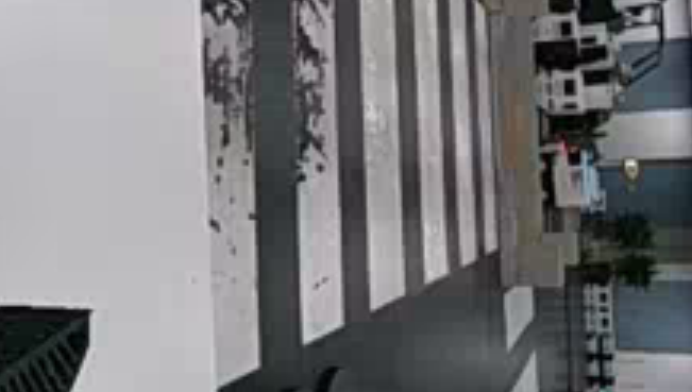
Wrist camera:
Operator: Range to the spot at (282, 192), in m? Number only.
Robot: 2.55
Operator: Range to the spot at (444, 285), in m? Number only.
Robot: 4.66
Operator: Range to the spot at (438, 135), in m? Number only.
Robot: 4.64
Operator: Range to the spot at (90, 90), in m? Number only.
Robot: 0.59
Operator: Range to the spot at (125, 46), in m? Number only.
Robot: 0.64
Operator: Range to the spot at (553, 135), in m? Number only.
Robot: 9.69
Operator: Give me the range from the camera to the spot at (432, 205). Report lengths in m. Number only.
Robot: 4.40
